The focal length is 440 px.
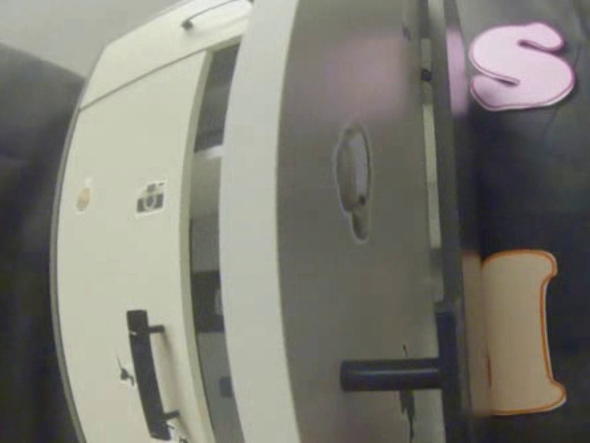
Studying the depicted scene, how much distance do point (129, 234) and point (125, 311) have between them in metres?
0.098

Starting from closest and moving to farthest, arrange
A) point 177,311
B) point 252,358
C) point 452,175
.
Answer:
point 252,358, point 452,175, point 177,311

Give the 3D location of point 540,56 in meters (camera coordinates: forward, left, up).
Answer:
(0.664, -0.410, 0.386)

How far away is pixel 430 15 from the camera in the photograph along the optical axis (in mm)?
366

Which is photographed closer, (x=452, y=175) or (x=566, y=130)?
(x=452, y=175)

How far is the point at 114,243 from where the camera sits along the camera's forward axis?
49.9 cm

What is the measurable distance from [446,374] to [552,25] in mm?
872

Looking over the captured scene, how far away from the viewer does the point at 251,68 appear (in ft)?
0.362

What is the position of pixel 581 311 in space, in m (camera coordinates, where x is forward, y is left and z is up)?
(0.563, -0.462, -0.155)

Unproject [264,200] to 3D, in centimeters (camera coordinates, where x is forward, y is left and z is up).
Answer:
(10.0, 0.7, 0.6)

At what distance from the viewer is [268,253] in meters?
0.097

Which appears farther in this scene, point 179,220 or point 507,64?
point 507,64

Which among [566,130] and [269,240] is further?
[566,130]

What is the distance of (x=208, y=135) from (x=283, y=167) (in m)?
0.401

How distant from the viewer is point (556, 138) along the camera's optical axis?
24.59 inches

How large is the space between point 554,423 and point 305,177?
74.2 centimetres

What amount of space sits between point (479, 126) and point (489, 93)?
0.080 meters

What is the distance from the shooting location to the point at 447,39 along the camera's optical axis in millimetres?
358

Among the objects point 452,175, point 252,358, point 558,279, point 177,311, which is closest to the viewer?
point 252,358

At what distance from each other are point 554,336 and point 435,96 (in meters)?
0.518

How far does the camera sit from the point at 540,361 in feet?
1.918

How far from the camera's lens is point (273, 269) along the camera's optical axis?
96mm

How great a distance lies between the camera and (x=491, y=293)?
63.6cm
